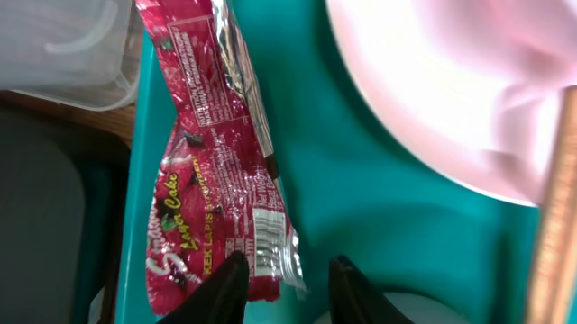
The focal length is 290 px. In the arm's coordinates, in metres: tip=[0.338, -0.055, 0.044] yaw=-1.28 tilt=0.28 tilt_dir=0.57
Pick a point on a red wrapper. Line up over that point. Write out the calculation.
Red wrapper: at (212, 153)
Going straight down, the gripper lands at: (293, 225)
Gap right in the picture: about -0.033 m
Gap up in the picture: about 0.032 m
Picture right, in the arm's axes = (cos(yaw), sin(yaw)) = (cos(-1.28), sin(-1.28)) = (0.287, -0.958)
Picture up, in the arm's axes = (-sin(yaw), cos(yaw)) = (0.958, 0.287)
Move = gap right * picture right + gap up * picture up = -0.033 * (0.287, -0.958) + 0.032 * (0.958, 0.287) = (0.021, 0.041) m
Goal = tip + move = (0.338, -0.055) + (0.021, 0.041) = (0.359, -0.014) m
Distance to move = sqrt(0.021^2 + 0.041^2) = 0.046 m
Lined up before the move (within 0.02 m)? 0.046 >= 0.02, so no
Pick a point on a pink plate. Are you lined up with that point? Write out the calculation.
Pink plate: at (433, 81)
Going straight down, the gripper lands at: (293, 225)
Gap right in the picture: about 0.055 m
Gap up in the picture: about 0.062 m
Picture right, in the arm's axes = (cos(yaw), sin(yaw)) = (cos(-1.28), sin(-1.28)) = (0.287, -0.958)
Picture up, in the arm's axes = (-sin(yaw), cos(yaw)) = (0.958, 0.287)
Move = gap right * picture right + gap up * picture up = 0.055 * (0.287, -0.958) + 0.062 * (0.958, 0.287) = (0.075, -0.035) m
Goal = tip + move = (0.338, -0.055) + (0.075, -0.035) = (0.413, -0.090) m
Distance to move = sqrt(0.075^2 + (-0.035)^2) = 0.083 m
Lined up (within 0.02 m)? 0.083 >= 0.02, so no
